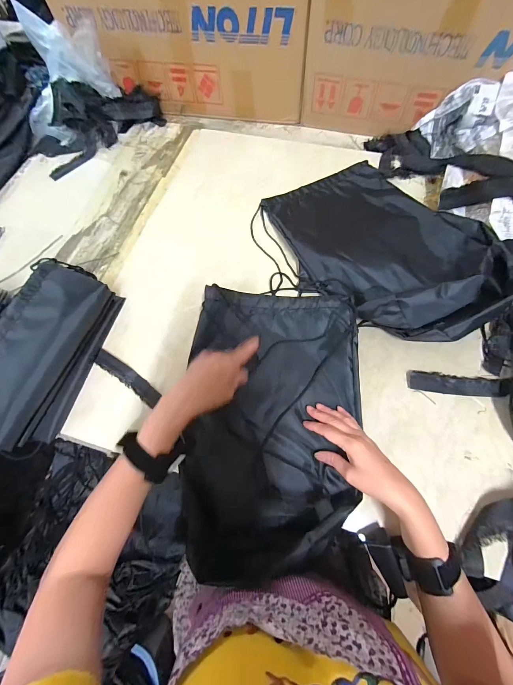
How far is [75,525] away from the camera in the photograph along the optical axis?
0.951 ft

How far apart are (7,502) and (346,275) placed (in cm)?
124.1

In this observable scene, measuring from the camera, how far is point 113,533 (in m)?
0.291

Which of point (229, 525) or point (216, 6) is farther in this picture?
point (216, 6)

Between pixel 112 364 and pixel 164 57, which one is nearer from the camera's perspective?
pixel 112 364

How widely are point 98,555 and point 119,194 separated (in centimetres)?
68.1

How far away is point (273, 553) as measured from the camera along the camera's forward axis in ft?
1.217

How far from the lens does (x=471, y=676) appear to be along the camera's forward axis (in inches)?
10.76

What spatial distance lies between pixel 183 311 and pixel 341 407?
0.321 metres

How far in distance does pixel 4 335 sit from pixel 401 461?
24.29 inches

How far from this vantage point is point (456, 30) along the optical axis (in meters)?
0.490

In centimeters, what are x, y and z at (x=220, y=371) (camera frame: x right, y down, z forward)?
(-4.8, 3.8, 36.4)

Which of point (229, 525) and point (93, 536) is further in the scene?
point (229, 525)

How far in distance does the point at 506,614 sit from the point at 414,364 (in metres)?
0.340

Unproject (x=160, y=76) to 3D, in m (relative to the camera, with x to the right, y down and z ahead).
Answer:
(-0.235, -0.649, 0.672)

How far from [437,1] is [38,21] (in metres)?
0.784

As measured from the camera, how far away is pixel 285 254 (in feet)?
1.821

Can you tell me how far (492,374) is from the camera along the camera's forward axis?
1.464 ft

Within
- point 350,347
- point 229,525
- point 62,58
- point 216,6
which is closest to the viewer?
point 229,525

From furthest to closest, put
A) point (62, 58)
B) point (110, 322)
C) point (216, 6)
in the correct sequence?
point (62, 58), point (216, 6), point (110, 322)

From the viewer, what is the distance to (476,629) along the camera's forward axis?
281mm

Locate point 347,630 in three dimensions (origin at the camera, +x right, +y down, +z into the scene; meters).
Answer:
(0.075, 0.237, 0.227)

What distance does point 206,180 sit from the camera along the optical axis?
660mm
